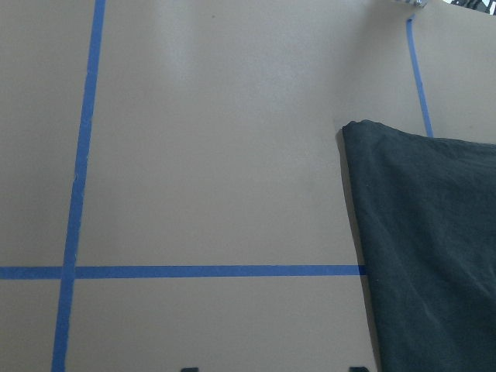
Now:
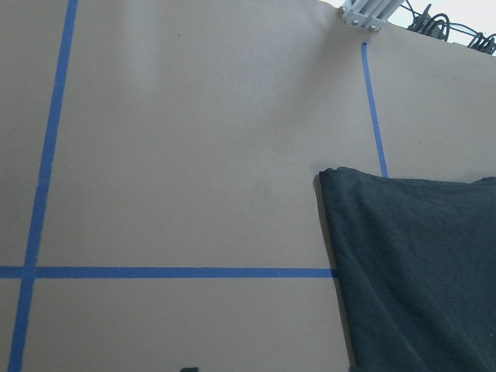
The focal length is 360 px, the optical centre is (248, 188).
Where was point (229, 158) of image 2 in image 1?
[270, 147]
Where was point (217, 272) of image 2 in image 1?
[262, 270]
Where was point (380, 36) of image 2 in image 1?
[426, 11]
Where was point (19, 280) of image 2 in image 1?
[59, 280]
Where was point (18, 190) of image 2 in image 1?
[54, 185]
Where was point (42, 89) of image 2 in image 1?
[74, 78]
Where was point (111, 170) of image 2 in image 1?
[148, 163]
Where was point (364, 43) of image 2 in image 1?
[409, 20]
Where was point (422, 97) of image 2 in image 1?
[473, 76]
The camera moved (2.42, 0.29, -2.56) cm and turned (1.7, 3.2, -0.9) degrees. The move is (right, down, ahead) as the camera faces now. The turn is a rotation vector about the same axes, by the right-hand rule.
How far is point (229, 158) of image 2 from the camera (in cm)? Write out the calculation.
Same point in image 1: (270, 147)
Lens distortion: small
Corrected for the turn = (270, 147) rotated by (-1.7, -3.2, 0.9) degrees = (250, 158)
Parallax in x = 250 - 229 = 21 px
Pixels from centre = 250 - 248 = 2 px
Depth = (focal length × move right - pixels from centre × move ahead) / parallax = (360 × 2.42 - 2 × (-2.56)) / 21 = (871.2 - (-5.12)) / 21 = 876.32 / 21 = 41.7 cm
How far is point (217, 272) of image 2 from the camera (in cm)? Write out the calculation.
Same point in image 1: (262, 270)
Lens distortion: small
Corrected for the turn = (262, 270) rotated by (-1.7, -3.2, 0.9) degrees = (241, 281)
Parallax in x = 241 - 217 = 24 px
Pixels from centre = 241 - 248 = -7 px
Depth = (focal length × move right - pixels from centre × move ahead) / parallax = (360 × 2.42 - (-7) × (-2.56)) / 24 = (871.2 - 17.92) / 24 = 853.28 / 24 = 35.6 cm
